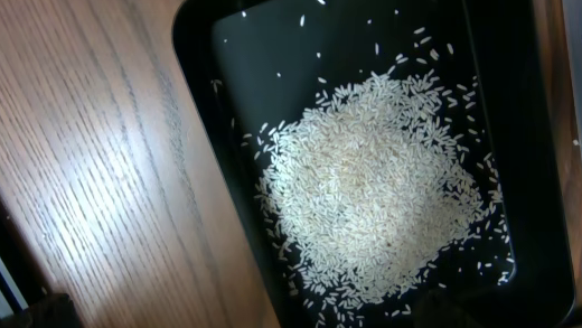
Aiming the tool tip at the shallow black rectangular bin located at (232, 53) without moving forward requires 0.7 cm to the left and 4.5 cm up.
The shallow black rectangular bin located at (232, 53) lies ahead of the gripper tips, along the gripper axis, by 17.5 cm.
